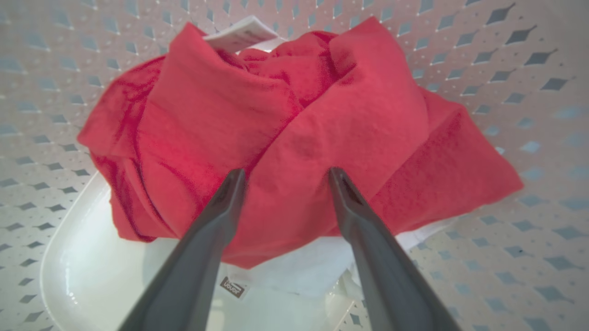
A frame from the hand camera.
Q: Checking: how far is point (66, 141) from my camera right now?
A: ~4.5 inches
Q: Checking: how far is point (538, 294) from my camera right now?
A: ~3.0 inches
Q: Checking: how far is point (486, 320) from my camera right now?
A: ~3.4 inches
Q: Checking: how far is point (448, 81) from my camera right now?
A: ~4.5 inches
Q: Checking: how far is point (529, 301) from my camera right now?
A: ~3.0 inches
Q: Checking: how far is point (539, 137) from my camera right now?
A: ~3.6 inches
